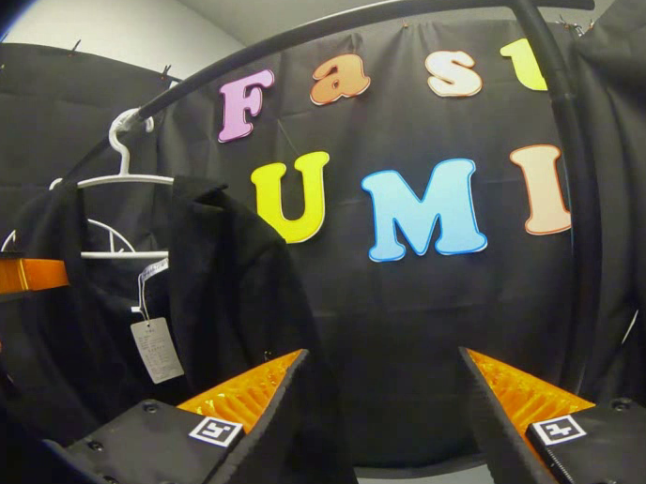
Give me the range from the camera to the garment at (223, 305). (Unit: cm) A rough figure will do. Don't use digits. -> Thirty-one centimetres.
What's the depth of the surface at (242, 115) in this frame, in cm? A rough figure will do. Don't use digits. -> One hundred six centimetres.
Where along the depth axis is the surface at (501, 251), counting from the camera, in cm? A rough figure will do. Don't use digits. -> Seventy-one centimetres.
I need the actual distance from the surface at (501, 251) to the garment at (223, 305), not the on-screen one. (Unit: cm) A rough figure will do. Don't use digits. -> Seventy-one centimetres.
So how far away from us is the surface at (617, 368) in this picture, in cm? A rough figure will do. Don't use digits. -> Fifty-four centimetres.
Is it the surface at (629, 166) or the surface at (200, 313) that's closer to the camera? -> The surface at (200, 313).
Say whether the surface at (236, 83) sits closer to the lens than the surface at (208, 229) does. -> No.
How much is the distance from the surface at (617, 368) to the surface at (629, 166), in cm? A rough figure will do. Don't use digits. -> Seventy-seven centimetres.
